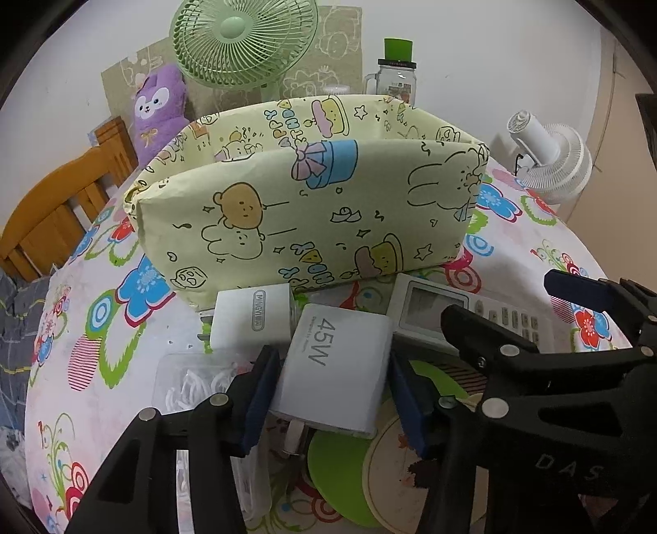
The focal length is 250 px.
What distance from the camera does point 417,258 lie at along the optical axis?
0.16 meters

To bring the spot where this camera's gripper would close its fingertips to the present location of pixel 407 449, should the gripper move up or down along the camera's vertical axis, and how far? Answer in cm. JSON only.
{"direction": "down", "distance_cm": 3.8}

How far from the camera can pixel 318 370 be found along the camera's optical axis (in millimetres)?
102

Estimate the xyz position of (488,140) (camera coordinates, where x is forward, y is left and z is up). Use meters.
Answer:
(0.582, -0.498, 0.462)

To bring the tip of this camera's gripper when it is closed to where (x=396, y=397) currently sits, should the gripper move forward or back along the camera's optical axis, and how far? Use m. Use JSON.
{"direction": "back", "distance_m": 0.037}

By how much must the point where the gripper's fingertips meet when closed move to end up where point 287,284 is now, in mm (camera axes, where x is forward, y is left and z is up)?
(15, 25, 36)

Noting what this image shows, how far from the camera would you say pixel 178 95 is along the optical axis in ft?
1.02

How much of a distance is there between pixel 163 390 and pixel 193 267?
7.6cm

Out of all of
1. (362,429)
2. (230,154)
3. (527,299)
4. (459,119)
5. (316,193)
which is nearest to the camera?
(362,429)

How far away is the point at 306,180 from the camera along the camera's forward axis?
100mm

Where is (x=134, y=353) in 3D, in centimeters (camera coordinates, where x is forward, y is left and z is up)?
(14.1, 14.7, -4.9)

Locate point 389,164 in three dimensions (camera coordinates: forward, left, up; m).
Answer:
(0.103, -0.027, 0.055)

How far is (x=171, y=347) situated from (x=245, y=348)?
7.0 cm

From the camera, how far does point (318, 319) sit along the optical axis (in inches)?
4.65

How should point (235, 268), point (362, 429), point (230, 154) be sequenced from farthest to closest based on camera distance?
point (230, 154), point (235, 268), point (362, 429)

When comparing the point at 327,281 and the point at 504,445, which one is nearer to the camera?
the point at 504,445

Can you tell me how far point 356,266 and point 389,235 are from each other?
29 millimetres

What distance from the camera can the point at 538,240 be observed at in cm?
20.0

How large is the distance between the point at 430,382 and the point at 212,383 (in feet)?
0.34

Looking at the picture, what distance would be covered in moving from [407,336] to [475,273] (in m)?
0.09

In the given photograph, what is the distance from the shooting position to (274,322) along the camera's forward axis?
128 mm

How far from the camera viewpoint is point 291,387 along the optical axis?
3.81 inches

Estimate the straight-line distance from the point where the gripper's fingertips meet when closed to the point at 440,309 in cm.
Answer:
6.7

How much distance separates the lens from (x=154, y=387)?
12.5cm

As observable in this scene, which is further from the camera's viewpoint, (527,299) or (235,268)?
(527,299)

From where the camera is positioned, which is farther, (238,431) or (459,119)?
(459,119)

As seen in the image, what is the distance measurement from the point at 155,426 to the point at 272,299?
0.306 ft
